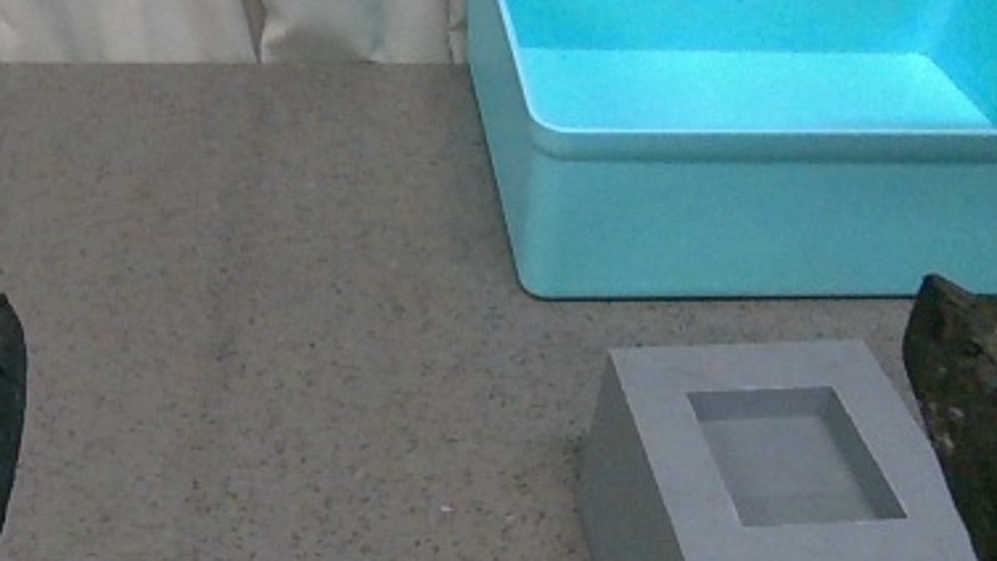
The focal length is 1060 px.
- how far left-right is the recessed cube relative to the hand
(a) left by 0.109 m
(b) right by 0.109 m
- b
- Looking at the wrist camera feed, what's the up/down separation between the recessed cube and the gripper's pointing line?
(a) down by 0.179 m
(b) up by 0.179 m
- a
